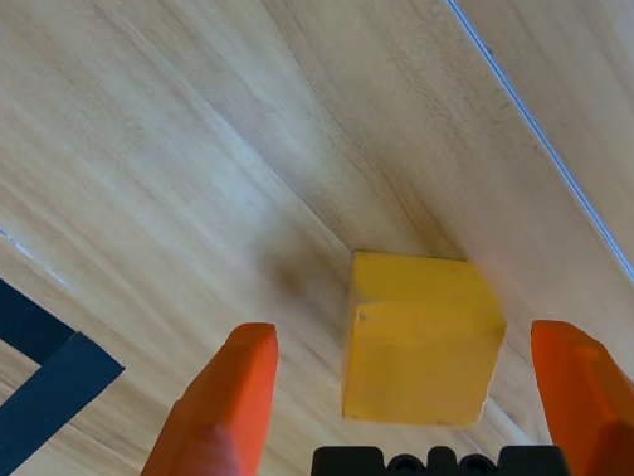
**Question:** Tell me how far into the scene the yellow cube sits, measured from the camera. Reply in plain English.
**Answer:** 13 centimeters or so.

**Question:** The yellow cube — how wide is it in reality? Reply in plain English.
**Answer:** About 4 centimeters across.

